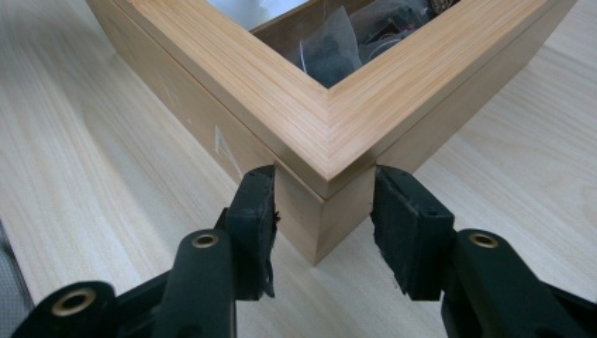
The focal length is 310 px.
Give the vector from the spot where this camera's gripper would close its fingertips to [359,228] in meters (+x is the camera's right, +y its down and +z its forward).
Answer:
(0.024, 0.026, 0.051)

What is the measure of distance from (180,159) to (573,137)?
0.250m

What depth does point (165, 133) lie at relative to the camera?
0.653 ft

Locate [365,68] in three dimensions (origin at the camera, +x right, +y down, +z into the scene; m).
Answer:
(0.023, -0.034, 0.102)

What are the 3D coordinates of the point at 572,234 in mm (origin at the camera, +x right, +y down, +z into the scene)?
(146, 35, 161)

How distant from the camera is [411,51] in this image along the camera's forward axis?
0.107 metres

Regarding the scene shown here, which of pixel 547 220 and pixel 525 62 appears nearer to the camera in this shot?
pixel 547 220

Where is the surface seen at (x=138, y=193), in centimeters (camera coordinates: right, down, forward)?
(-9.2, 1.4, 17.5)

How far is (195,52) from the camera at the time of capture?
94 mm

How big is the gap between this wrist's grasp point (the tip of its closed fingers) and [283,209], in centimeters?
1.9

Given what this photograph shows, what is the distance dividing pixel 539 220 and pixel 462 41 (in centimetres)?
11.8

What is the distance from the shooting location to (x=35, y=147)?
194 mm

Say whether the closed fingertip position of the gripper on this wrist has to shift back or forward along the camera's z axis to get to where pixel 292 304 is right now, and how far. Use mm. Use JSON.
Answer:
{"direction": "forward", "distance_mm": 30}

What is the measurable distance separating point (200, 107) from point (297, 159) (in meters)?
0.061

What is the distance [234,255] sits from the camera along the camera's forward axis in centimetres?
6.9

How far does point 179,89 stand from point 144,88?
10.0 cm

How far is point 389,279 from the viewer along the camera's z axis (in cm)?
15.0

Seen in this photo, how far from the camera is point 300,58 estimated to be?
148 millimetres

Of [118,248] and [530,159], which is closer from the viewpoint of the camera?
[118,248]

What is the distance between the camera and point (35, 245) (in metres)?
0.159

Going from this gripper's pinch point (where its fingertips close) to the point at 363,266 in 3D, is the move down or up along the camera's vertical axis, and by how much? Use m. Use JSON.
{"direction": "down", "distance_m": 0.043}

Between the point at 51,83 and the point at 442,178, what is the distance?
280 millimetres

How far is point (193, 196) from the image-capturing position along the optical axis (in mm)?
174

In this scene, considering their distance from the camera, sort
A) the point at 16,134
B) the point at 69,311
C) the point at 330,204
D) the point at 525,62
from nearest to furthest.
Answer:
the point at 69,311, the point at 330,204, the point at 16,134, the point at 525,62

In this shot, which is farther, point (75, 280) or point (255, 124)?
point (75, 280)

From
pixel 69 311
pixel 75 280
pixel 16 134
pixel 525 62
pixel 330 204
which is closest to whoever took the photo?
pixel 69 311

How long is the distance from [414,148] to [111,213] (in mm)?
160
